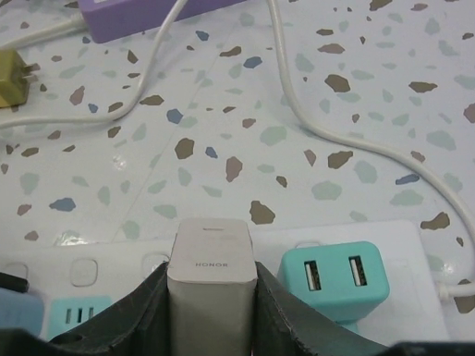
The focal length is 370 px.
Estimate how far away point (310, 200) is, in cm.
24.1
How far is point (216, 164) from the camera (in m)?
0.261
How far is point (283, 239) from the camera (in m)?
0.208
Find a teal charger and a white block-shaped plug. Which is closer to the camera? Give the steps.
Teal charger: pixel (340, 277), depth ≈ 14.4 cm
White block-shaped plug: pixel (213, 272), depth ≈ 11.6 cm
Depths: 11.6 < 14.4
Closer: white block-shaped plug
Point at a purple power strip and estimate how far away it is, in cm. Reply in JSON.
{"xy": [112, 18], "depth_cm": 31.1}
